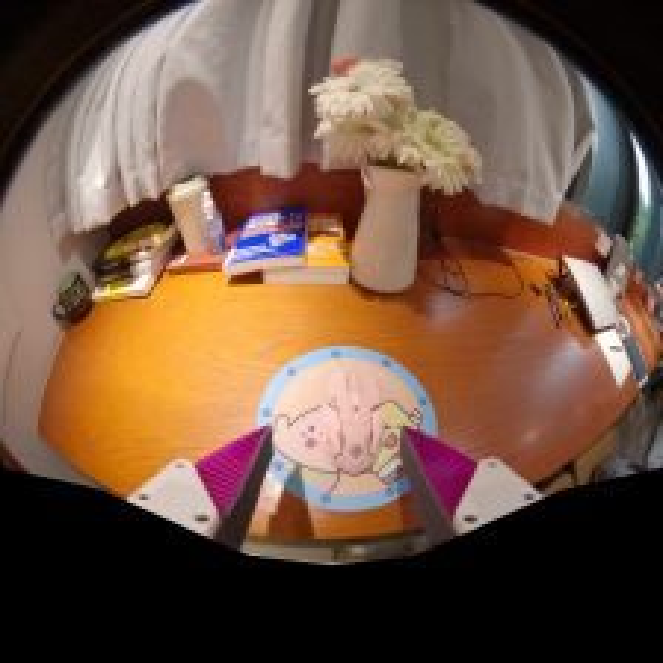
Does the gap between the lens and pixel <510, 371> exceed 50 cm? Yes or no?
no

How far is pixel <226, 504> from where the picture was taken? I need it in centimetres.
7.5 cm

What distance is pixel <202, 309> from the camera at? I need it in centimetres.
40.9 cm

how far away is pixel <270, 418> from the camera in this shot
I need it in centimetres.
29.2 cm

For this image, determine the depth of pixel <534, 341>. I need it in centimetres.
38.2 cm

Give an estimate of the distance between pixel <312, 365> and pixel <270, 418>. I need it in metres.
0.091 m

